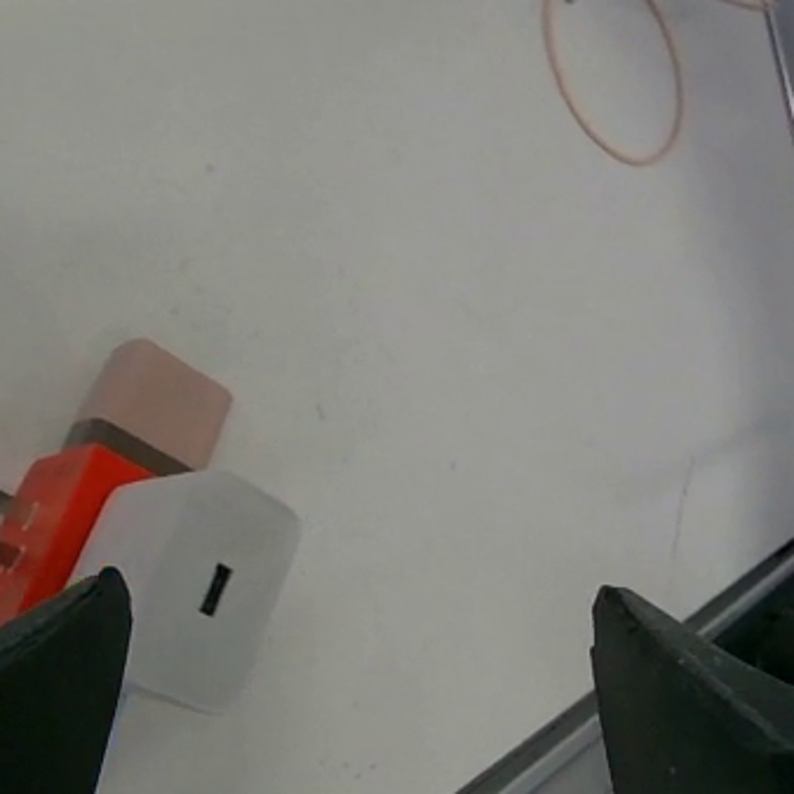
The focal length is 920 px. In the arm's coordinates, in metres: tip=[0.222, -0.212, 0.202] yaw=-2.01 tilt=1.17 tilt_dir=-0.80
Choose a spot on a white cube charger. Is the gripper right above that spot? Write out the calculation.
White cube charger: at (198, 543)
Spot straight below the gripper: (155, 607)
Gap right in the picture ≈ 0.009 m
Gap up in the picture ≈ 0.015 m
Picture right, in the arm's axes = (cos(yaw), sin(yaw)) = (cos(-2.01), sin(-2.01)) = (-0.425, -0.905)
Picture up, in the arm's axes = (-sin(yaw), cos(yaw)) = (0.905, -0.425)
Move = gap right * picture right + gap up * picture up = 0.009 * (-0.425, -0.905) + 0.015 * (0.905, -0.425) = (0.010, -0.015) m
New position = tip + move = (0.222, -0.212) + (0.010, -0.015) = (0.232, -0.227) m
Distance to move = sqrt(0.010^2 + (-0.015)^2) = 0.018 m
Lined up (within 0.02 m)? 0.018 < 0.02, so yes
